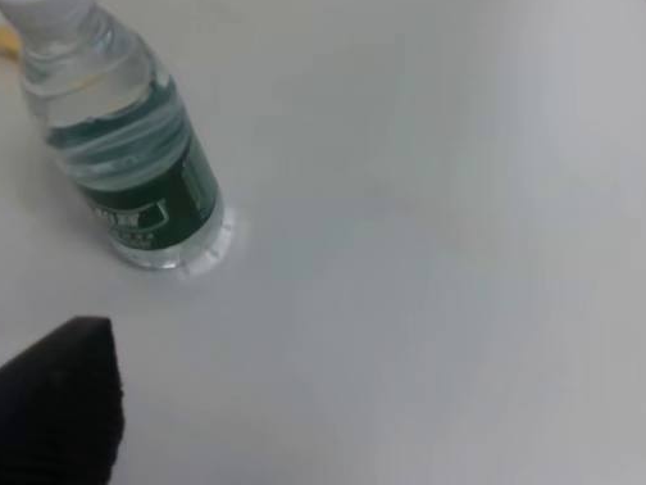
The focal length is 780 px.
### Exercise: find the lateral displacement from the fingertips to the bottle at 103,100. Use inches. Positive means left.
4.4

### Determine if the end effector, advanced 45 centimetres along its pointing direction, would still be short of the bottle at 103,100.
No.

